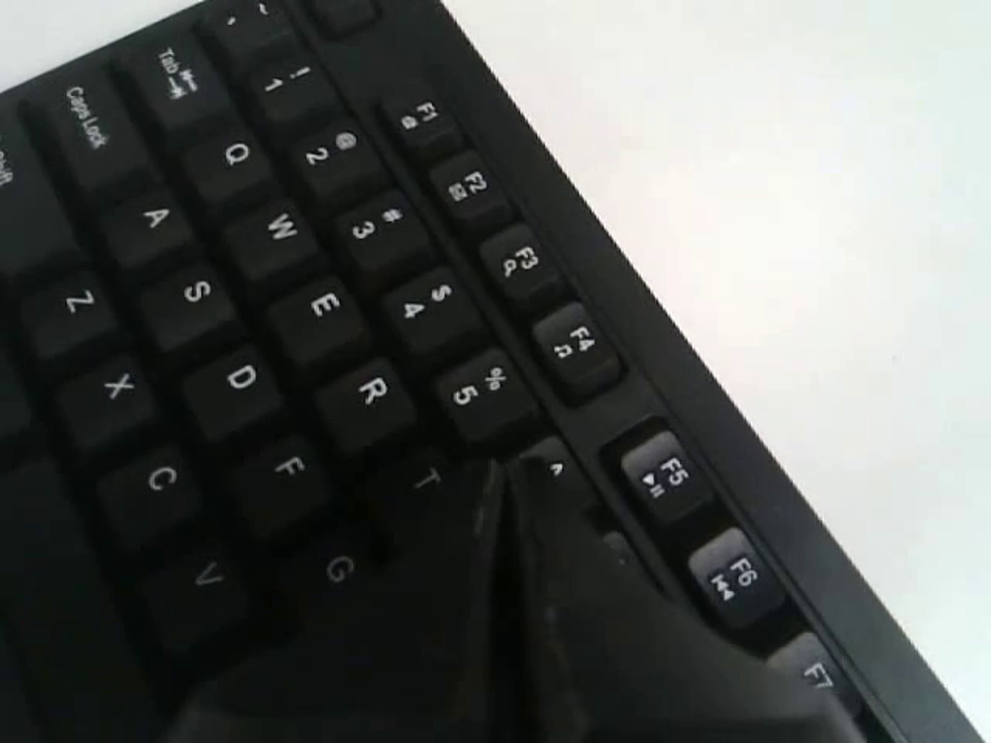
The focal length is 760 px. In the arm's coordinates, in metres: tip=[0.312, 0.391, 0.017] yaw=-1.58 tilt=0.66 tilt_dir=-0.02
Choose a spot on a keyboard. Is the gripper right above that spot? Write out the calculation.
Keyboard: at (281, 311)
Spot straight below the gripper: (502, 555)
Offset right in the picture ≈ -0.041 m
Offset up in the picture ≈ 0.043 m
Picture right, in the arm's axes = (cos(yaw), sin(yaw)) = (cos(-1.58), sin(-1.58)) = (-0.009, -1.000)
Picture up, in the arm's axes = (-sin(yaw), cos(yaw)) = (1.000, -0.009)
Move = offset right * picture right + offset up * picture up = -0.041 * (-0.009, -1.000) + 0.043 * (1.000, -0.009) = (0.043, 0.041) m
New position = tip + move = (0.312, 0.391) + (0.043, 0.041) = (0.355, 0.432) m
Length of the move = sqrt(0.043^2 + 0.041^2) = 0.059 m
Lined up (within 0.02 m)? 0.059 >= 0.02, so no
